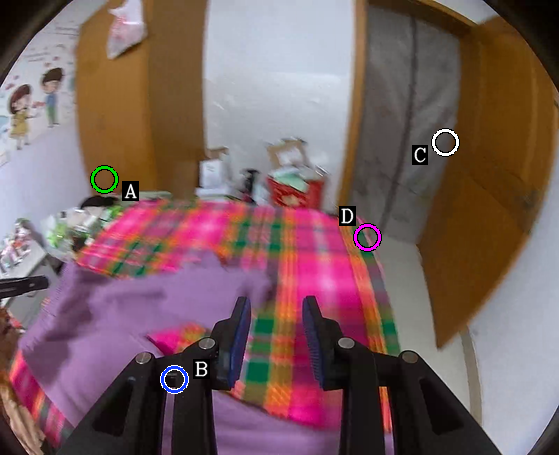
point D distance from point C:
1427 millimeters
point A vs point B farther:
point A
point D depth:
520 millimeters
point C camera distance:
1110 millimeters
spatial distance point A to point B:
1584 millimeters
